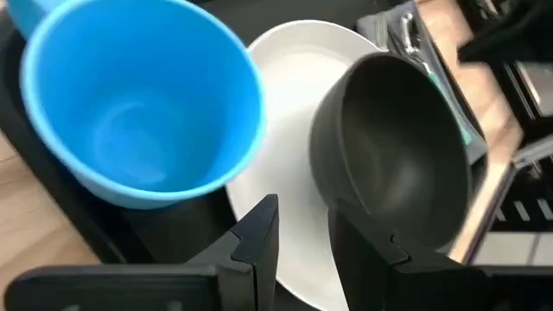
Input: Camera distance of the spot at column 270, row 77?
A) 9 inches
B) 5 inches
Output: A
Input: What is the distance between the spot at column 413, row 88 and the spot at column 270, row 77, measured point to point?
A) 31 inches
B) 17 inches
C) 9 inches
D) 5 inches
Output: D
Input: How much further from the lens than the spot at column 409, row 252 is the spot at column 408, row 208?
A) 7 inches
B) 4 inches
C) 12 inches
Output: A
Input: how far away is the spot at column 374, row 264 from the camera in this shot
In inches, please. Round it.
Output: 3 inches.
